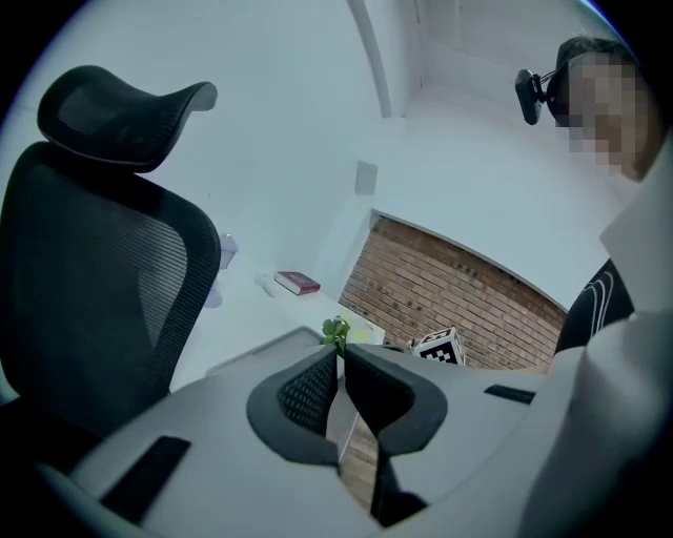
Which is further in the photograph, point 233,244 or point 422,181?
point 422,181

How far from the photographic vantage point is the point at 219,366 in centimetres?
18.7

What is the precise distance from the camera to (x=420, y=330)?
1028 millimetres

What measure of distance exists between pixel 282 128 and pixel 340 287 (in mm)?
1032

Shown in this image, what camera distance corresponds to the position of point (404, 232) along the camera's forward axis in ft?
3.71

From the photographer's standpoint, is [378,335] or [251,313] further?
[378,335]

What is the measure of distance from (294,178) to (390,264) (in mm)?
870

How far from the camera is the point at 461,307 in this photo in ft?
3.08

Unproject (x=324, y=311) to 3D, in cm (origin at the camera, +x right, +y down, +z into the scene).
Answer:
(-5.6, 19.1, 68.1)

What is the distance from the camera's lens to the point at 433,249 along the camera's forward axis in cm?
104.4

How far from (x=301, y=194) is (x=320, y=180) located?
143 mm

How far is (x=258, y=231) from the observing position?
574 millimetres

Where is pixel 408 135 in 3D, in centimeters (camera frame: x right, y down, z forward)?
(57.0, -107.0, 98.2)

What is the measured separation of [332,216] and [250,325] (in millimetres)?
796

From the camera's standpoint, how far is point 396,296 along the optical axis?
43.79 inches

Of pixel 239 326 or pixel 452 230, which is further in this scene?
pixel 452 230

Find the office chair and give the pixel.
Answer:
[94,293]

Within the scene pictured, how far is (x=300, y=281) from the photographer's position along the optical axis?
2.570 feet
